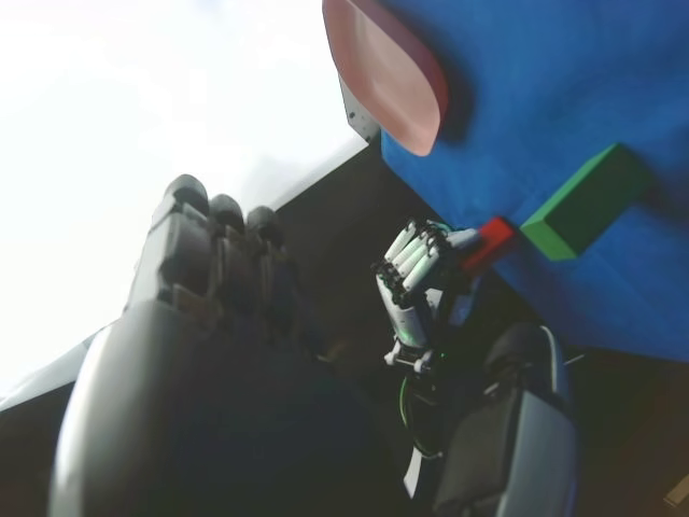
1. In terms of distance to the camera, which is greater: the spot at pixel (674, 279) or the spot at pixel (340, 30)?
The spot at pixel (340, 30), by depth.
2. What distance separates the spot at pixel (636, 263) from the camera in centimetres?
I'd estimate 24.2 cm.
3. Can you tell how far the spot at pixel (535, 180) is from the camera in centimetres?
Its depth is about 26.1 cm.
4. Who's farther from the camera here, the spot at pixel (615, 347) or the spot at pixel (616, 122)?
The spot at pixel (615, 347).
5. Estimate the camera's range to the spot at pixel (658, 284). I need it in centimetres.
24.1 cm.
6. Estimate the true distance between the spot at pixel (616, 122) and the spot at pixel (340, 30). I need it in centimetres.
Approximately 22.0 cm.
